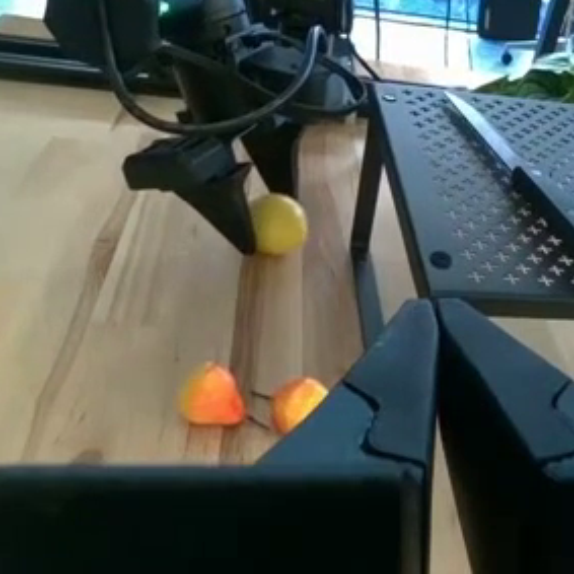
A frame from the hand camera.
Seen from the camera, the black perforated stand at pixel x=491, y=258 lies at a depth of 29.7 cm.
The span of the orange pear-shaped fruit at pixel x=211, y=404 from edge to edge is 3.0 cm.
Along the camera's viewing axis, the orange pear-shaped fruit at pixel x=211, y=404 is 34.7 cm out.
